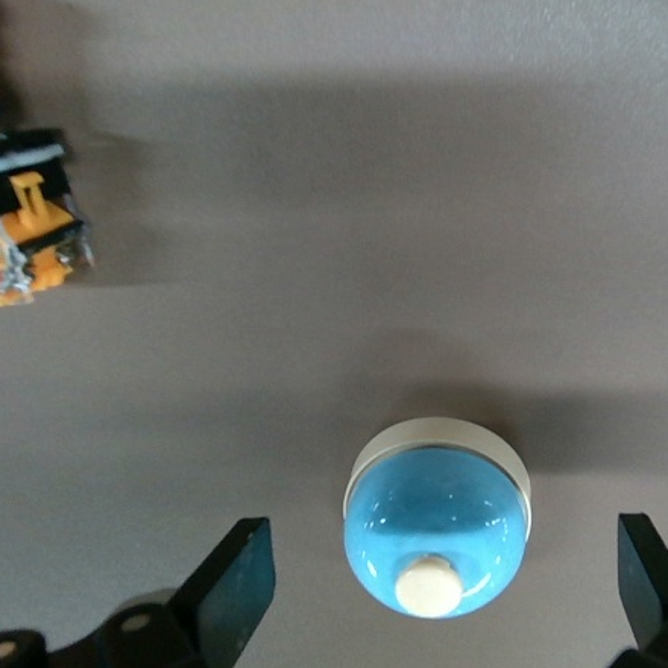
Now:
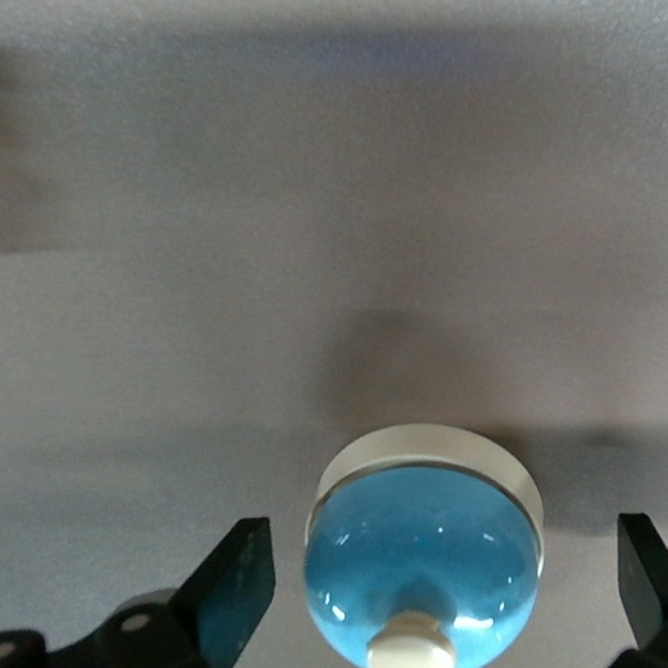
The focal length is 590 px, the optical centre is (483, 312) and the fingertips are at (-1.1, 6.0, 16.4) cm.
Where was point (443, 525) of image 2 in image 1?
[453, 492]
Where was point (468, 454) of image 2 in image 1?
[472, 439]
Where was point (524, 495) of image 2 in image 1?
[514, 470]
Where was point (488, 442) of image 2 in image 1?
[488, 431]
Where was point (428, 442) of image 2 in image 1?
[441, 430]
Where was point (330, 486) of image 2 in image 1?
[363, 467]
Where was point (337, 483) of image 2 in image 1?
[371, 462]
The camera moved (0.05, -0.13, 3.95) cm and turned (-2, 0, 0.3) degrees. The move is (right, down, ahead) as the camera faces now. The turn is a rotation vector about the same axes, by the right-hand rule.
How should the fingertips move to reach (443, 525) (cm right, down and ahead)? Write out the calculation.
Same point in image 1: (453, 492)
Lens distortion: small
Without the rotation = (453, 492) rotated by (2, 0, -0.3) degrees = (454, 470)
Shift in y = 470 − 525 = -55 px
Pixels from centre = 470 − 312 = 158 px
Depth = (focal length × move down − pixels from centre × move ahead) ÷ shift = (590 × (-0.13) − 158 × 3.95) ÷ (-55) = (-76.7 − 624.1) ÷ (-55) = -700.8 ÷ (-55) = 12.7 cm
Right of the camera = (x − centre x) × depth ÷ focal length = (443 − 483) × 12.7 ÷ 590 = -0.9 cm
Down from the camera = (y − centre y) × depth ÷ focal length = (525 − 312) × 12.7 ÷ 590 = 4.6 cm
Offset = (right, down, depth) − fingertips = (-0.9, 4.6, 12.7) − (-1.1, 6.0, 16.4) = (0.2, -1.4, -3.7) cm
Would the fingertips close on that exact spot? maybe
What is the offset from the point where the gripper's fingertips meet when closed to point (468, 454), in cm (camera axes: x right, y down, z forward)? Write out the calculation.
Same point in image 1: (472, 439)
Lens distortion: small
Without the rotation = (472, 439) rotated by (2, 0, -0.3) degrees = (473, 418)
Shift in y = 418 − 454 = -36 px
Pixels from centre = 418 − 312 = 106 px
Depth = (focal length × move down − pixels from centre × move ahead) ÷ shift = (590 × (-0.13) − 106 × 3.95) ÷ (-36) = (-76.7 − 418.7) ÷ (-36) = -495.4 ÷ (-36) = 13.8 cm
Right of the camera = (x − centre x) × depth ÷ focal length = (468 − 483) × 13.8 ÷ 590 = -0.4 cm
Down from the camera = (y − centre y) × depth ÷ focal length = (454 − 312) × 13.8 ÷ 590 = 3.3 cm
Offset = (right, down, depth) − fingertips = (-0.4, 3.3, 13.8) − (-1.1, 6.0, 16.4) = (0.7, -2.7, -2.6) cm
Would the fingertips close on that exact spot? no
